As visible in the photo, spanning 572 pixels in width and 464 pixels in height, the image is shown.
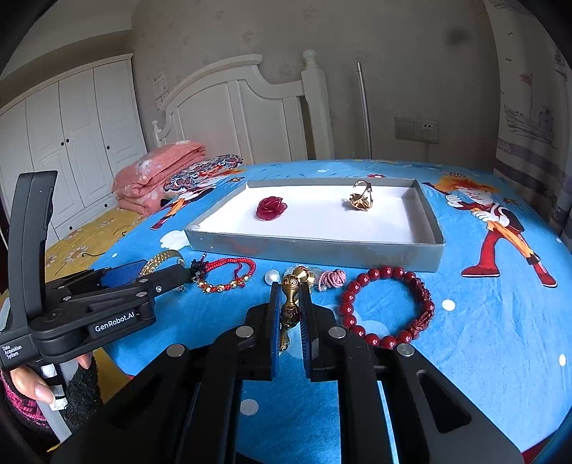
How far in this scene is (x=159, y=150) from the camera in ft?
3.764

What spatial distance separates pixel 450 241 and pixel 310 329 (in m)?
0.224

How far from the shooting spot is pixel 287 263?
0.226 m

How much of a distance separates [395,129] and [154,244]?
0.848 metres

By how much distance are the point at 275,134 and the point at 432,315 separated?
994mm

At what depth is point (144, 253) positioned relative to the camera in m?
0.300

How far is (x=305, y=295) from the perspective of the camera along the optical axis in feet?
0.330

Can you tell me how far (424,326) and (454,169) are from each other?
48.3 cm

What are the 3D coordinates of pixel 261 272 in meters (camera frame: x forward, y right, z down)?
(0.220, -0.026, 0.037)

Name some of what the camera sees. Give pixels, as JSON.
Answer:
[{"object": "gold ornate bangle", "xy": [290, 303]}, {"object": "red bead bracelet", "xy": [388, 307]}]

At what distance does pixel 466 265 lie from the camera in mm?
168

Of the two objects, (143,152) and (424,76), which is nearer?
(424,76)

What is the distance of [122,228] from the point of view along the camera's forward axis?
93.5 cm

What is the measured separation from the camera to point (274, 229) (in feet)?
0.940

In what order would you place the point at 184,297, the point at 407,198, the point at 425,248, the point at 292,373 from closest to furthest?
the point at 292,373 < the point at 425,248 < the point at 184,297 < the point at 407,198

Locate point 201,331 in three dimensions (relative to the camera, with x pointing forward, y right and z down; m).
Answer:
(0.165, -0.073, 0.081)

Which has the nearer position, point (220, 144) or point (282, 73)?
point (282, 73)

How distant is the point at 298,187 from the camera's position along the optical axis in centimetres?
35.8
